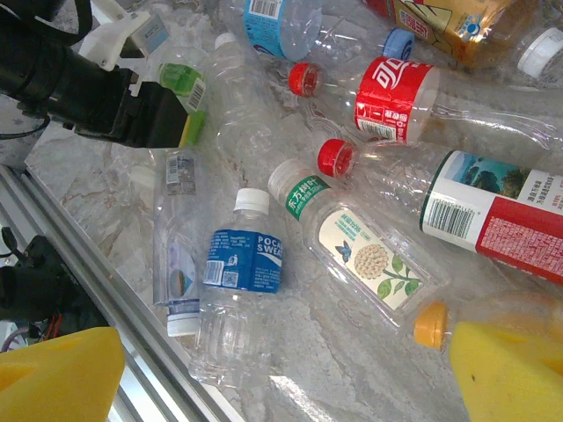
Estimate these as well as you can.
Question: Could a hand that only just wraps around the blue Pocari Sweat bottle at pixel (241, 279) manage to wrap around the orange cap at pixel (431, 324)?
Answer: yes

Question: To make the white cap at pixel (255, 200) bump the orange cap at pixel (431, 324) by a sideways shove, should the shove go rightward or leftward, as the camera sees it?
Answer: rightward

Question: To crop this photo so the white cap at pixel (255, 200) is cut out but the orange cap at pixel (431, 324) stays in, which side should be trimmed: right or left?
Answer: left

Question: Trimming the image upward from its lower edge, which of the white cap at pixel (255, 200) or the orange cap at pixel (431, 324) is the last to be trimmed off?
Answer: the white cap

